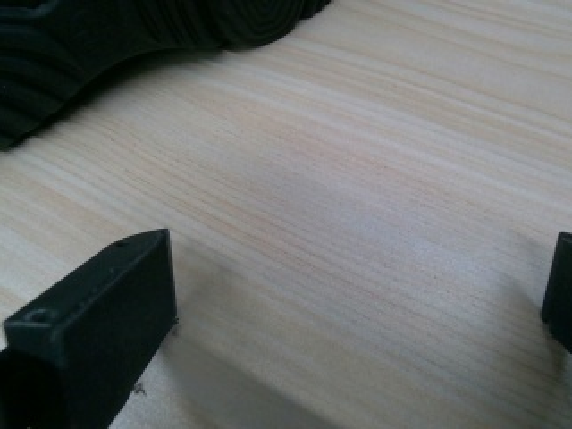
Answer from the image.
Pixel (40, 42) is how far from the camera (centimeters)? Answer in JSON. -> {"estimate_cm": 10.6}
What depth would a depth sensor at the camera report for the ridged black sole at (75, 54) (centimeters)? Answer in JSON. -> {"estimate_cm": 11.4}
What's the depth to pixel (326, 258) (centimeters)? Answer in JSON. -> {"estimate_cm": 10.5}
